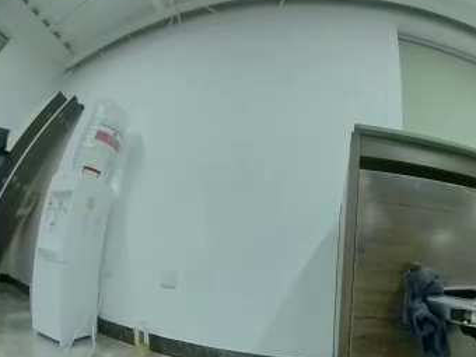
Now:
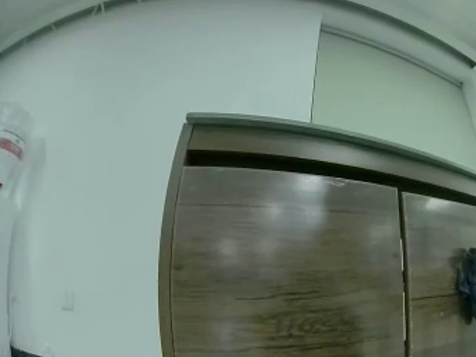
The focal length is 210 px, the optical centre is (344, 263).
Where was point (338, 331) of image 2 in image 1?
hidden
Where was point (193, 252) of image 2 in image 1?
[372, 238]
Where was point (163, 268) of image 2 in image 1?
[346, 249]
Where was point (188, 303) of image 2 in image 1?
[366, 278]
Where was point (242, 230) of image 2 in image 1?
[409, 224]
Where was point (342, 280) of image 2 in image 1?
out of view
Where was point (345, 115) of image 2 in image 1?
[428, 121]
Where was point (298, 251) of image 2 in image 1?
[448, 243]
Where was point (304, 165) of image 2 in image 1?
[447, 176]
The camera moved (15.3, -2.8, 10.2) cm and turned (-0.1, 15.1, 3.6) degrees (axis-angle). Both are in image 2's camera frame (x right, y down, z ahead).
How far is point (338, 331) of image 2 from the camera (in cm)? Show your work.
Match in image 1: hidden, so can't triangulate
Depth ~ 31.0 cm
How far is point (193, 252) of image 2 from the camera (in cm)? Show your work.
Match in image 1: (372, 238)
Lens distortion: too large to triangulate
Depth ~ 24.7 cm
